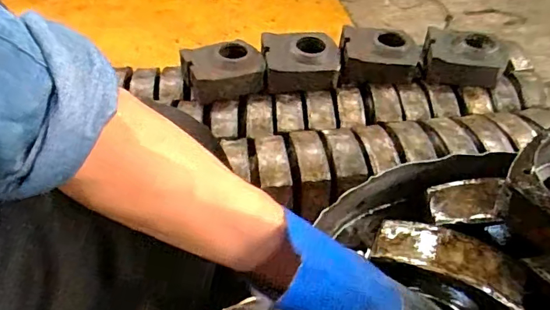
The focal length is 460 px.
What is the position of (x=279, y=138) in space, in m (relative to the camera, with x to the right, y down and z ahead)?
(0.010, -0.035, 1.025)

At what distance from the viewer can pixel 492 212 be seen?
1.766ft

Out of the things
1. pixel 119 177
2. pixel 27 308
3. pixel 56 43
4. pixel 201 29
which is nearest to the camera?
pixel 56 43

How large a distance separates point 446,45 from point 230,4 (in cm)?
116.9

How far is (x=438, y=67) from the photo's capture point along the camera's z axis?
1184 millimetres

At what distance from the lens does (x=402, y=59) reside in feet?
3.80

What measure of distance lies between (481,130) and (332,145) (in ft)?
1.13

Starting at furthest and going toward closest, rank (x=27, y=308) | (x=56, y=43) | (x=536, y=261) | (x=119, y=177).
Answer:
(x=536, y=261) → (x=27, y=308) → (x=119, y=177) → (x=56, y=43)

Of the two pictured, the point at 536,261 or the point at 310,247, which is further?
the point at 536,261

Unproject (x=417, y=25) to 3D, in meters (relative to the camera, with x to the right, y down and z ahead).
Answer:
(0.596, -0.540, 1.940)

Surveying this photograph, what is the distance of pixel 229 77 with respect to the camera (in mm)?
1134

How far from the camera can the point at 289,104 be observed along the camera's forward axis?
3.687ft

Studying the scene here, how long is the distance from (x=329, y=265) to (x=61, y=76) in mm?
239

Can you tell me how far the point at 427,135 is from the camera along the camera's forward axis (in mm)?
1033

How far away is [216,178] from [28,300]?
0.665 ft

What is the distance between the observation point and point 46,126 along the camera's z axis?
1.001ft

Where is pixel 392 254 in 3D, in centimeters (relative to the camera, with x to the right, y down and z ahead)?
(13.0, 10.9, 51.1)

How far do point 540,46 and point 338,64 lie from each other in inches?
39.12

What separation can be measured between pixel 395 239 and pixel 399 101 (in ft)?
2.14

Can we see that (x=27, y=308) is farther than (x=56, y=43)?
Yes

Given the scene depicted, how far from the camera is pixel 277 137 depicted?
3.368 ft

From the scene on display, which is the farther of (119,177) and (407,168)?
(407,168)

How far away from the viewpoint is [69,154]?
0.32m
